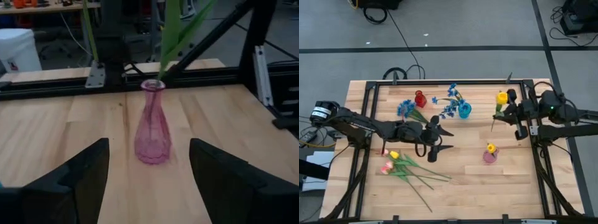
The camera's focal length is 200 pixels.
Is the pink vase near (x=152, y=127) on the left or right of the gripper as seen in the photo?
Right
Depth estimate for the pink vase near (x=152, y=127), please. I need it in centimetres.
~32.2cm
